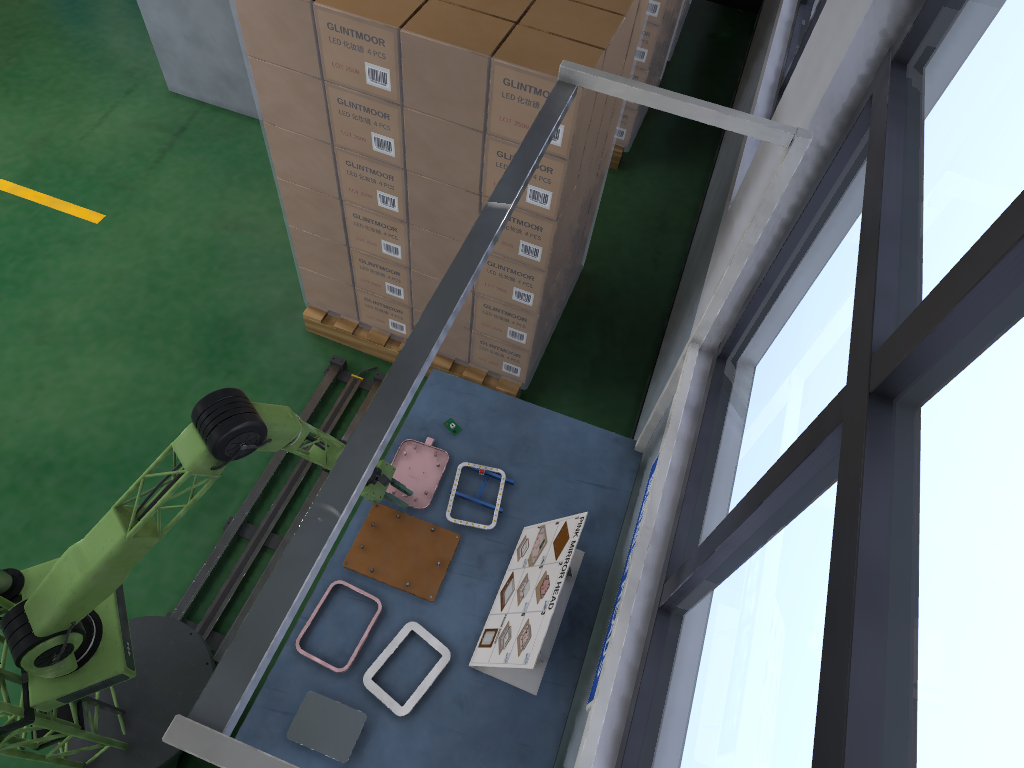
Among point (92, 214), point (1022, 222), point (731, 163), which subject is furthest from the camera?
point (92, 214)

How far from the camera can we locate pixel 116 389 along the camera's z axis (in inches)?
120.43

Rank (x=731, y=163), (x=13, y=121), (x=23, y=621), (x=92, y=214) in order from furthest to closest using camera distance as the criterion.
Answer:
(x=13, y=121) → (x=92, y=214) → (x=731, y=163) → (x=23, y=621)

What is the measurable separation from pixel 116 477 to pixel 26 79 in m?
2.979

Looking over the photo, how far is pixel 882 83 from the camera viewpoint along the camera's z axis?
1.230 meters

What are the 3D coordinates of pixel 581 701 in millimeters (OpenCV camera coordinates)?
(181, 826, 1761)

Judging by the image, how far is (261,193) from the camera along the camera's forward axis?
3833 millimetres

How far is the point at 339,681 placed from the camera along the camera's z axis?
68.85 inches

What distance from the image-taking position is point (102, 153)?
12.773 feet

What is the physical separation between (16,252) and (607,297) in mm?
3043

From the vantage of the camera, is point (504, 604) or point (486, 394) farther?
point (486, 394)

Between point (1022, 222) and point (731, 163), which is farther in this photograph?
point (731, 163)

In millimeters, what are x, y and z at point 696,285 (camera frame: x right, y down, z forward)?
(719, -384, 2638)

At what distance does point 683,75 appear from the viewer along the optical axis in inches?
192.54

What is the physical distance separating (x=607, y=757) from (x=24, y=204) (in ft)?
13.019

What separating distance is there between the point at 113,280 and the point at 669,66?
393.9cm

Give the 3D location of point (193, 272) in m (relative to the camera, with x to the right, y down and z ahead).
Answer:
(-1.633, -0.572, 3.472)

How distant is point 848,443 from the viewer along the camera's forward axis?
2.654ft

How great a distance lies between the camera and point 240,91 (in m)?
4.051

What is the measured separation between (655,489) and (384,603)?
0.857m

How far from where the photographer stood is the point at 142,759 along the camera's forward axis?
207.1cm

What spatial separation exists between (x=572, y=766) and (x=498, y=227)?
1.224m

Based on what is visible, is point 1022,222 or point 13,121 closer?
point 1022,222
